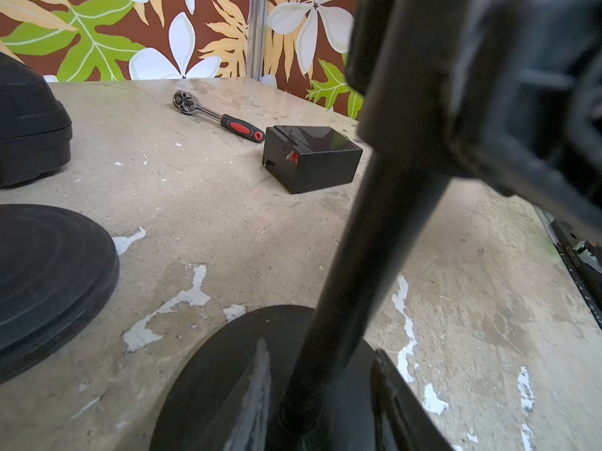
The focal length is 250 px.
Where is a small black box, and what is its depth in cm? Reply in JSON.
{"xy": [312, 157], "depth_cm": 26.3}
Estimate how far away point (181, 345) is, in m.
0.137
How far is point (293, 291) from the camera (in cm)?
18.3
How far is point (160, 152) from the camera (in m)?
0.281
